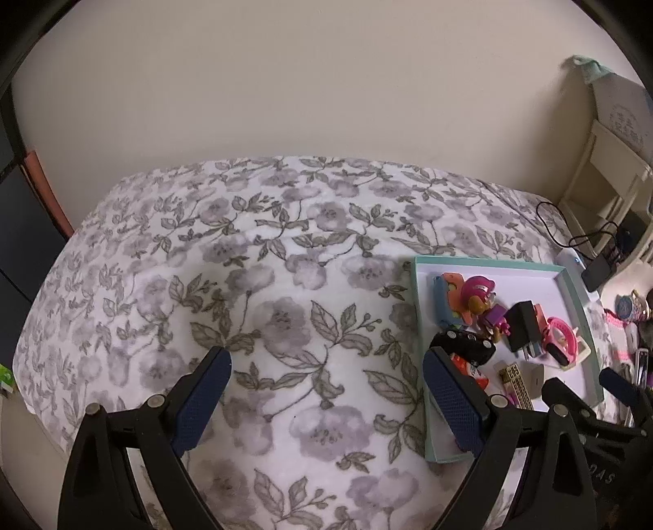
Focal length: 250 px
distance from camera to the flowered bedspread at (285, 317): 28.1 cm
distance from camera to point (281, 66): 36.2 cm
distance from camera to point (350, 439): 20.2 cm
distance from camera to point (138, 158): 53.6 cm
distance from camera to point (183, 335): 26.8 cm
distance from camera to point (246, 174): 46.9 cm
